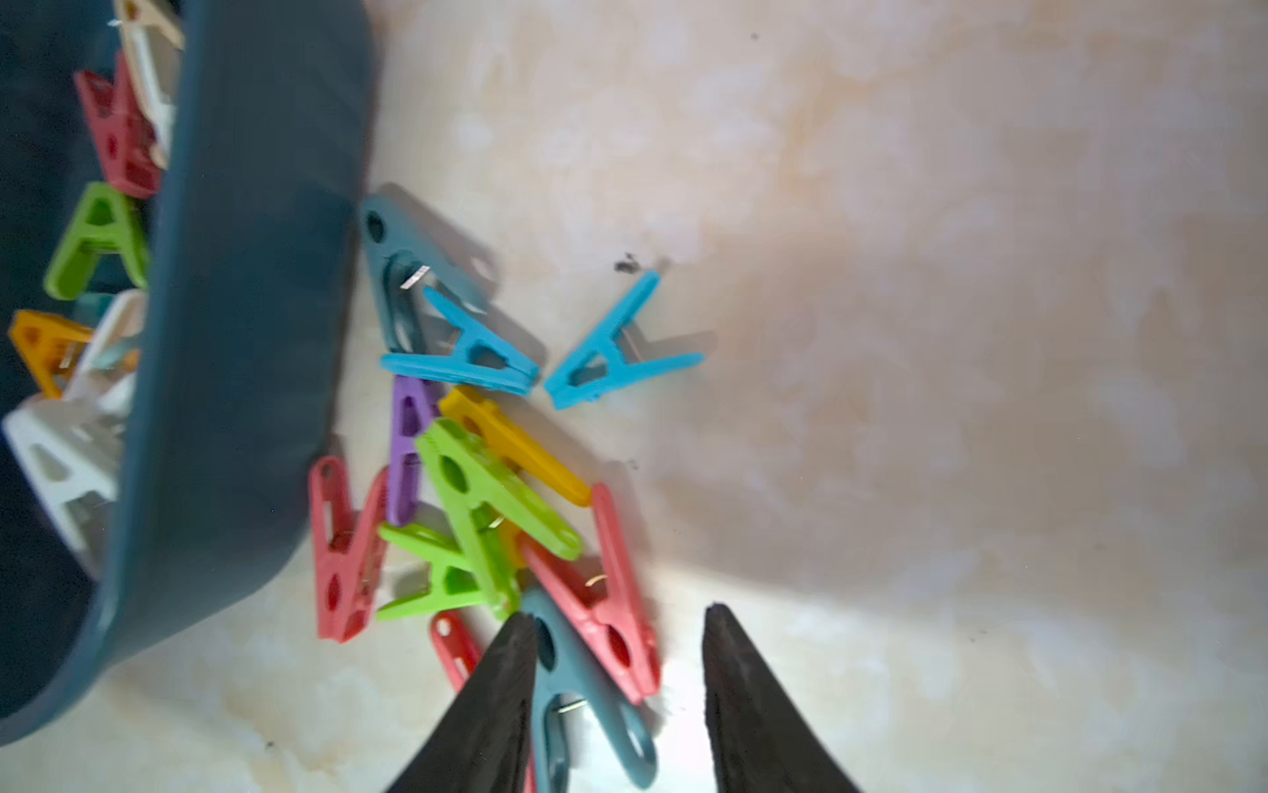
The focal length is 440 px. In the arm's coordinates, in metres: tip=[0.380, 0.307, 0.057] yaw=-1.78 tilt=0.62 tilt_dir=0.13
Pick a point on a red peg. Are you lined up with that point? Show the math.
Red peg: pixel (615, 618)
Where the gripper would land if lowered straight down: (657, 580)
Offset right in the image ≈ -0.011 m
Offset up in the image ≈ -0.007 m
Image right, in the arm's axes = (cos(yaw), sin(yaw)) = (cos(-1.78), sin(-1.78)) = (-0.208, -0.978)
Image up, in the arm's axes = (-sin(yaw), cos(yaw)) = (0.978, -0.208)
Move = offset right × image right + offset up × image up = -0.011 × (-0.208, -0.978) + (-0.007) × (0.978, -0.208) = (-0.005, 0.012) m
Target = tip + move = (0.380, 0.307) + (-0.005, 0.012) = (0.375, 0.319) m
Length of the move = √((-0.005)² + 0.012²) = 0.013 m
Lined up (within 0.02 m)? 0.013 < 0.02, so yes
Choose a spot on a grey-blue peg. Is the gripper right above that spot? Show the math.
Grey-blue peg: pixel (583, 692)
Where the gripper would land if lowered straight down: (657, 580)
Offset right in the image ≈ -0.020 m
Offset up in the image ≈ -0.027 m
Image right, in the arm's axes = (cos(yaw), sin(yaw)) = (cos(-1.78), sin(-1.78)) = (-0.208, -0.978)
Image up, in the arm's axes = (-sin(yaw), cos(yaw)) = (0.978, -0.208)
Move = offset right × image right + offset up × image up = -0.020 × (-0.208, -0.978) + (-0.027) × (0.978, -0.208) = (-0.022, 0.025) m
Target = tip + move = (0.380, 0.307) + (-0.022, 0.025) = (0.358, 0.332) m
Length of the move = √((-0.022)² + 0.025²) = 0.033 m
Lined up (within 0.02 m)? 0.033 ≥ 0.02, so no
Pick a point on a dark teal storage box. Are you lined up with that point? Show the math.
Dark teal storage box: pixel (253, 329)
Where the gripper would land if lowered straight down: (657, 580)
Offset right in the image ≈ -0.103 m
Offset up in the image ≈ 0.068 m
Image right, in the arm's axes = (cos(yaw), sin(yaw)) = (cos(-1.78), sin(-1.78)) = (-0.208, -0.978)
Image up, in the arm's axes = (-sin(yaw), cos(yaw)) = (0.978, -0.208)
Move = offset right × image right + offset up × image up = -0.103 × (-0.208, -0.978) + 0.068 × (0.978, -0.208) = (0.088, 0.087) m
Target = tip + move = (0.380, 0.307) + (0.088, 0.087) = (0.468, 0.394) m
Length of the move = √(0.088² + 0.087²) = 0.124 m
Lined up (within 0.02 m)? 0.124 ≥ 0.02, so no
